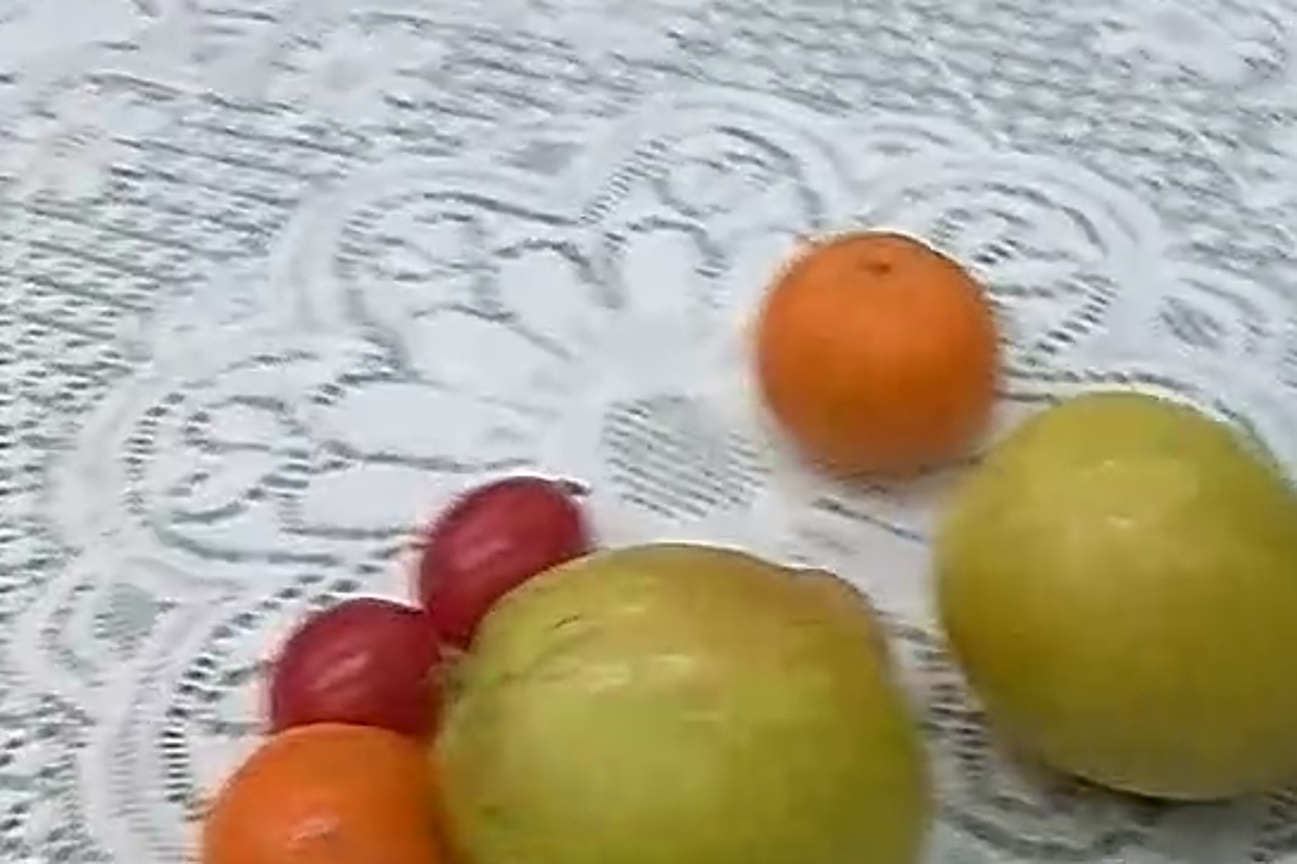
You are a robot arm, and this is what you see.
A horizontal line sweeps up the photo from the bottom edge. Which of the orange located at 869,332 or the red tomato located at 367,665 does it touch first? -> the red tomato
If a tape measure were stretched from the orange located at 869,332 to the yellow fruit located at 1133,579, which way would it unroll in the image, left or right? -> right
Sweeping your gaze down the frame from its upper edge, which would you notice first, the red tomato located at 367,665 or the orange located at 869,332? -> the orange
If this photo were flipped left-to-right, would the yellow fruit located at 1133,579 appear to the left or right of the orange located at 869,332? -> left
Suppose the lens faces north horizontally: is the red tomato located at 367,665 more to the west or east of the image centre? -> west
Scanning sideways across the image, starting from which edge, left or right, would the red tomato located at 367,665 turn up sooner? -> left
